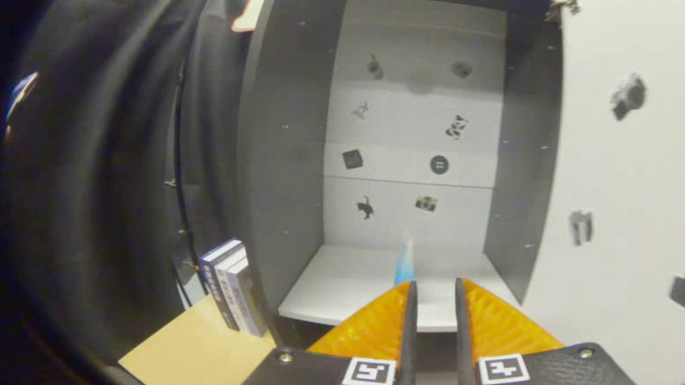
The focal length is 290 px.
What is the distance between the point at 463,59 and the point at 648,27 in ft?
1.42

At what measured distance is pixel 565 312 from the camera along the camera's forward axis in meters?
0.21

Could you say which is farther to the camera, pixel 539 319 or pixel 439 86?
pixel 439 86

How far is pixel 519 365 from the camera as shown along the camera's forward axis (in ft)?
0.20

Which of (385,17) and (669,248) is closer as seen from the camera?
(669,248)

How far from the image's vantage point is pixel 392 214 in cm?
57.8

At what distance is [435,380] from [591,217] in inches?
16.07

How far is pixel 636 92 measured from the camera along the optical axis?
12.0 cm

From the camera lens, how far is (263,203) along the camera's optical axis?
0.33 m

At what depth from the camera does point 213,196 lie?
0.82 meters

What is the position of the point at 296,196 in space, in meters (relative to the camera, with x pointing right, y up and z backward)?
(-0.072, -0.008, -0.440)

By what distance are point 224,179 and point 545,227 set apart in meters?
0.79

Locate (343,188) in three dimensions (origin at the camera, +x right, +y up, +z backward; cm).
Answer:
(0.2, 0.8, -58.4)

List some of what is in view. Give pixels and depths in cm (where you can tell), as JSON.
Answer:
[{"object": "light wooden tabletop", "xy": [196, 362]}, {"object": "grey cabinet", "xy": [280, 132], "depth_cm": 35.5}]

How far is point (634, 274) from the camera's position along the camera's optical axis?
12.5 cm

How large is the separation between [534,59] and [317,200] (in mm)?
465

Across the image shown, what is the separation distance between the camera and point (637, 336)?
10.2cm

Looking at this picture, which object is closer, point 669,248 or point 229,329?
point 669,248
